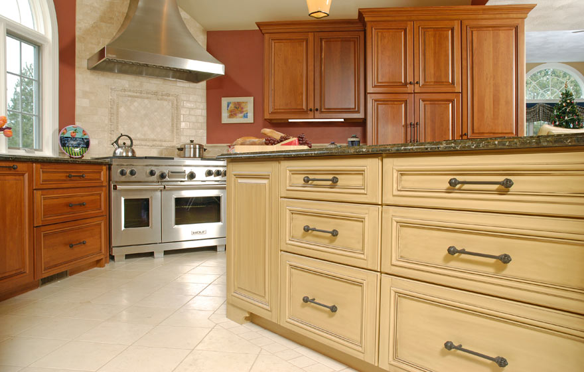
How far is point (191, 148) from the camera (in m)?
4.19
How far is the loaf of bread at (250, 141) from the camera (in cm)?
206.4
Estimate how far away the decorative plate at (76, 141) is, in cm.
350.0
